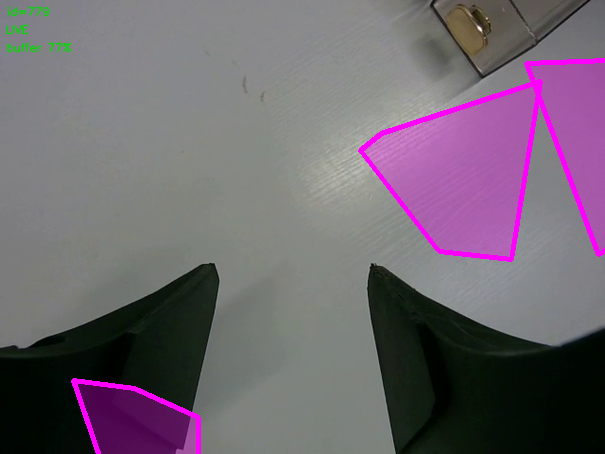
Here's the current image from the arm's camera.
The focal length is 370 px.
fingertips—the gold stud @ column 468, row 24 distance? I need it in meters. 0.247 m
